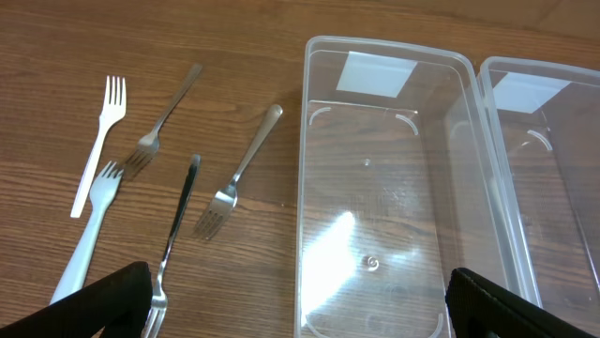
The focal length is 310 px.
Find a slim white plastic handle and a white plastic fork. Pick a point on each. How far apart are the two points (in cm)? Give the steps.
Slim white plastic handle: at (103, 130), depth ~ 35.4 cm
White plastic fork: at (115, 95), depth ~ 37.5 cm
Difference in the image plane ~ 4.6 cm
Depth difference = 37.5 - 35.4 = 2.1 cm
Straight-line distance = sqrt(difference in the image plane**2 + depth difference**2) = sqrt(4.6**2 + 2.1**2) = 5.1 cm
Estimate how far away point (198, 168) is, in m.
0.350
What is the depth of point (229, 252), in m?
0.317
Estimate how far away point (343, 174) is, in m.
0.370
